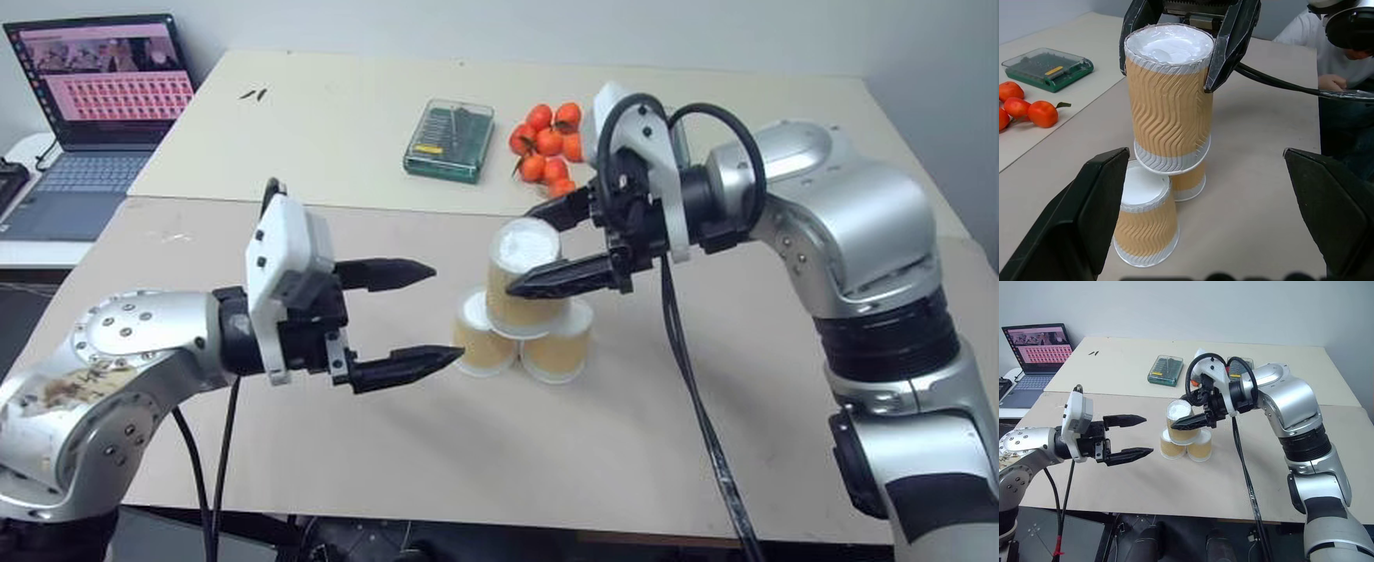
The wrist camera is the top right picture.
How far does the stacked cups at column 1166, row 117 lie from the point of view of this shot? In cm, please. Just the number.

14.4

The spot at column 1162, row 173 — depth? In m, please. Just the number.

0.173

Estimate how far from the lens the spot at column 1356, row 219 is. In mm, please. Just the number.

62

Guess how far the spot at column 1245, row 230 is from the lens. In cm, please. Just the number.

24.1

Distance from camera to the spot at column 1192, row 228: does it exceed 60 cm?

no

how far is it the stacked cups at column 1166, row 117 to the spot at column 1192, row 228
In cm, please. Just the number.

14.6

